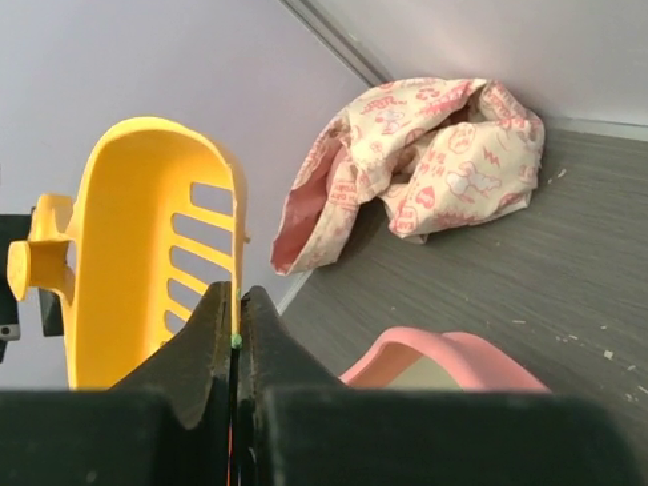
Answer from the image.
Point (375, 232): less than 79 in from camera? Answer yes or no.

yes

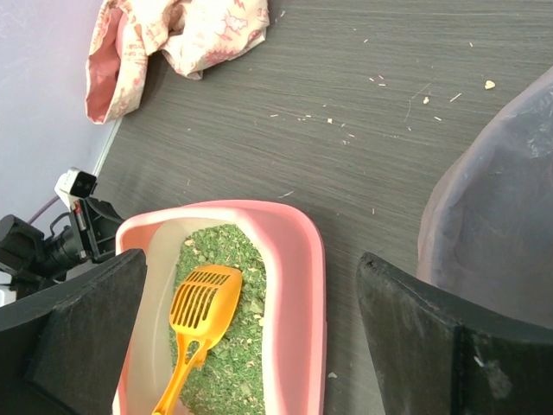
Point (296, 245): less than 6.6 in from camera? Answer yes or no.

no

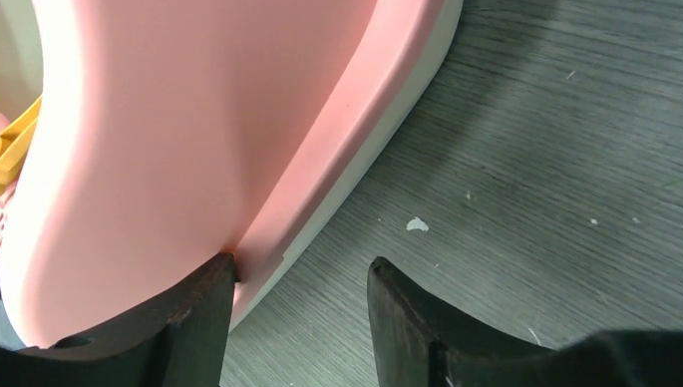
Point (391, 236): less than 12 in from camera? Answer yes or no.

yes

